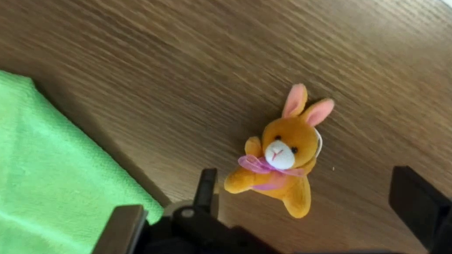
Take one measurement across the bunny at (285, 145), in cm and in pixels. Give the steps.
Physical size ≈ 7.4 cm
Opposite edges: (267, 195), (306, 92)
Apparent size = √((306 − 267)² + (195 − 92)²) = 110 px
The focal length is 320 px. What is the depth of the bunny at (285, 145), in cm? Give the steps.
Depth = focal length × physical size / apparent size = 320 × 7.4 / 110 = 21.5 cm
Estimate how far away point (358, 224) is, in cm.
27.3
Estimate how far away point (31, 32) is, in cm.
19.4
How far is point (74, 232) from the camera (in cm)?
24.3
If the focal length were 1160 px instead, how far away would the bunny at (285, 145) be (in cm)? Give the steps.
Depth = focal length × physical size / apparent size = 1160 × 7.4 / 110 = 78.0 cm
